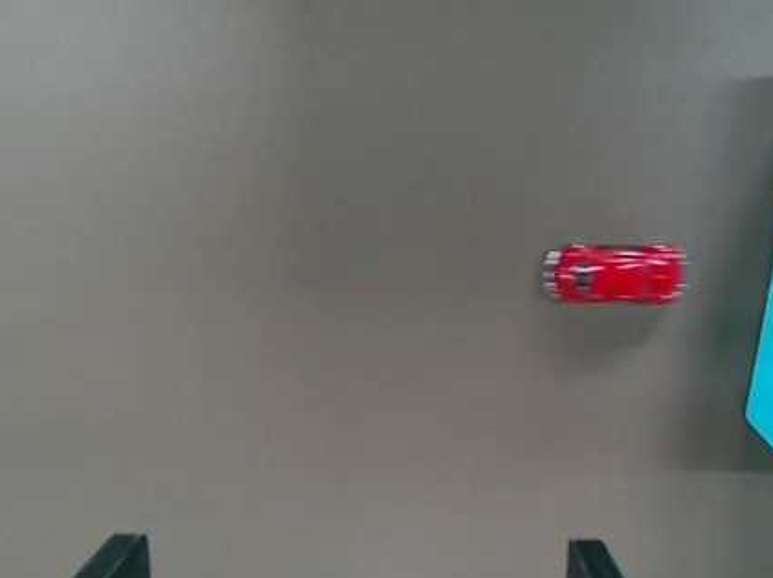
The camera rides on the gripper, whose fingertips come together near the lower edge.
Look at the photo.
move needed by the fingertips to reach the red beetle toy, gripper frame 150 millimetres to the right, 30 millimetres up, 412 millimetres forward
